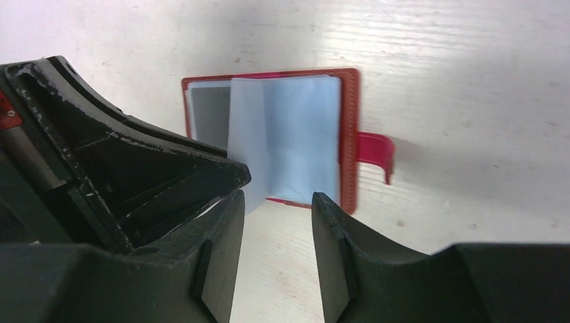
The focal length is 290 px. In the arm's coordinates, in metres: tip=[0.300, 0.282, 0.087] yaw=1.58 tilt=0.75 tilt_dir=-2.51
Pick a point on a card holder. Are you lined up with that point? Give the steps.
Card holder: pixel (277, 90)
Where the gripper would land, going straight down: (328, 160)
Gap right in the image ≈ -0.043 m
Gap up in the image ≈ 0.049 m
Image right, in the arm's axes = (cos(yaw), sin(yaw)) = (cos(1.58), sin(1.58)) = (-0.009, 1.000)
Image up, in the arm's axes = (-sin(yaw), cos(yaw)) = (-1.000, -0.009)
Move = gap right * image right + gap up * image up = -0.043 * (-0.009, 1.000) + 0.049 * (-1.000, -0.009) = (-0.049, -0.043) m
New position = tip + move = (0.300, 0.282) + (-0.049, -0.043) = (0.251, 0.239) m
Length of the move = sqrt((-0.049)^2 + (-0.043)^2) = 0.065 m
Lined up (within 0.02 m)? 0.065 >= 0.02, so no
